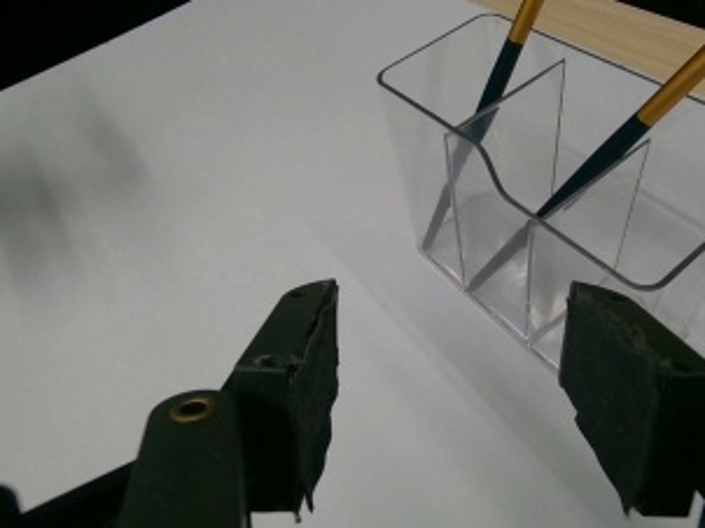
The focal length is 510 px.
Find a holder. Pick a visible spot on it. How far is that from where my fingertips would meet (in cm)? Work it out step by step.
Where the fingertips would meet: pixel (441, 310), depth: about 11.2 cm
Holder: pixel (640, 239), depth: about 20.7 cm
Ahead = object depth - fingertip depth = 20.7 - 11.2 = 9.5 cm
Right of the fingertips: about 8.9 cm
Down from the fingertips: about -2.3 cm
Straight-line distance = sqrt(ahead^2 + right^2 + down^2) = sqrt(9.5^2 + 8.9^2 + (-2.3)^2) = 13.2 cm
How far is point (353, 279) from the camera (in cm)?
26.9
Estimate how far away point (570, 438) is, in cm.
20.1
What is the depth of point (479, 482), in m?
0.198
